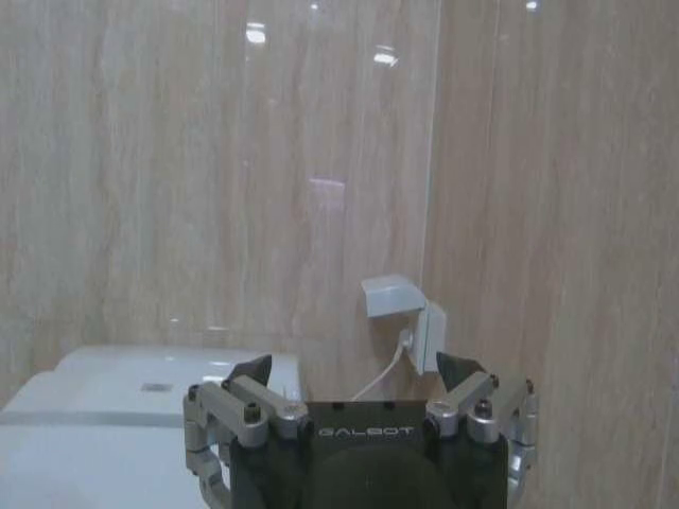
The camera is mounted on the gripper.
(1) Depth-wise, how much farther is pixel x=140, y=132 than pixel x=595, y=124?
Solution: 36.4 centimeters.
